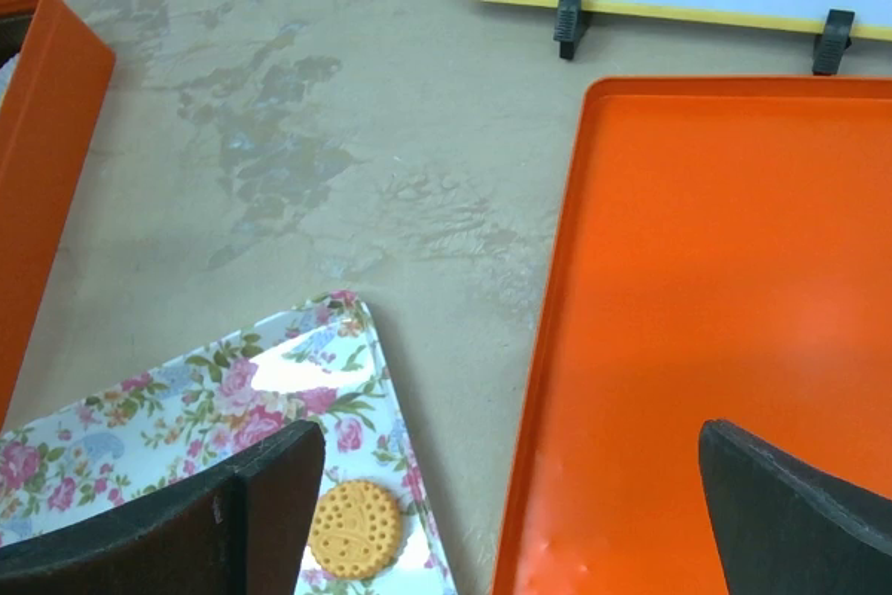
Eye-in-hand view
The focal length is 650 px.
If someone accidentally deleted half the image and the orange tray at (760, 304) vanished, which half went, right or left? -> Right
Which gripper side, right or left, should face away from the tan cookie at (357, 528) for a sideways push, as the camera sees it? -> Right
